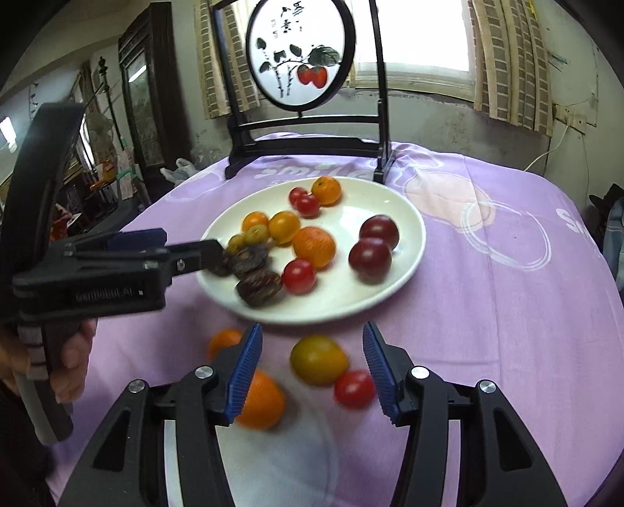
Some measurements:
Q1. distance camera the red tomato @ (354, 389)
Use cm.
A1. 13.9

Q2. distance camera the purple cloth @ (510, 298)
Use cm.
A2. 18.1

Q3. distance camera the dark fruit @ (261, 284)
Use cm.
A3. 19.0

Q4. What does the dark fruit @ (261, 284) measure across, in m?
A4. 0.036

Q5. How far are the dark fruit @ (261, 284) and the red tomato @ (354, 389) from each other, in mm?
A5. 107

